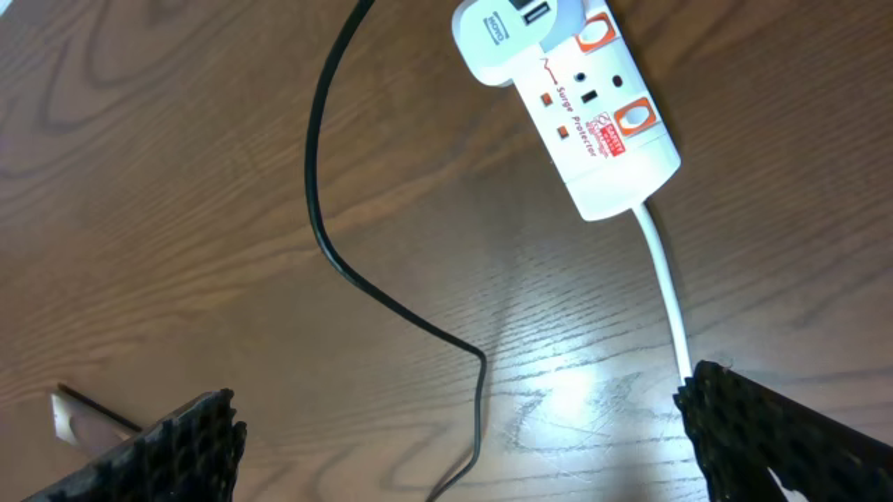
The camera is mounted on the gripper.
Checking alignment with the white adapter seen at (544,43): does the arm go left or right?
Right
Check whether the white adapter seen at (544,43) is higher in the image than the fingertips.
Yes
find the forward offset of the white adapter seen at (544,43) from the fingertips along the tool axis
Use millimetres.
Approx. 190 mm
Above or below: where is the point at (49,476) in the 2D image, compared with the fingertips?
Below
